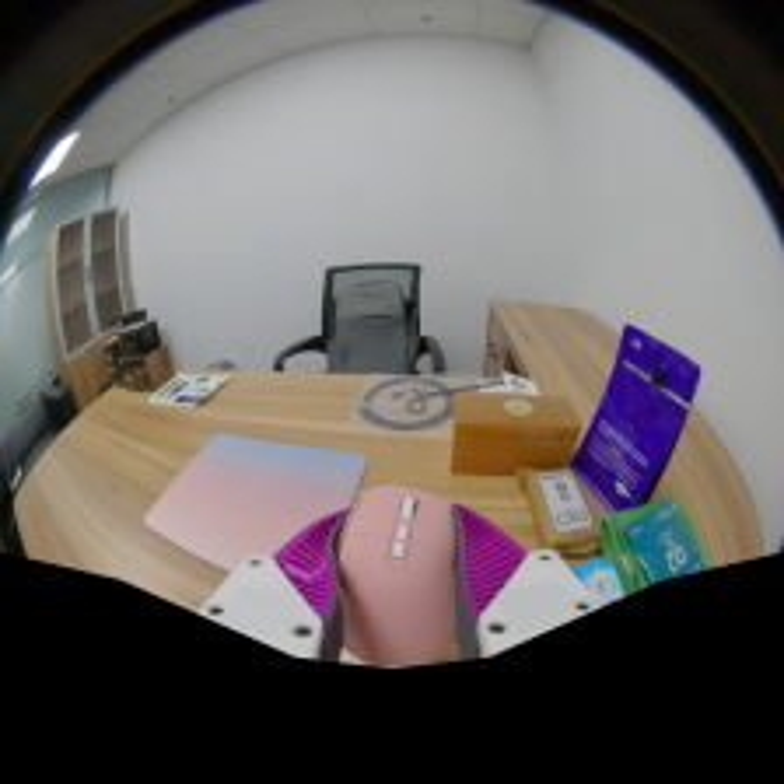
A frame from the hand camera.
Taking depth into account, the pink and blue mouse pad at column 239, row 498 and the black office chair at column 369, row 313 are 92 cm apart.
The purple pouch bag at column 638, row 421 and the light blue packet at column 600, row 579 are 17 cm apart.
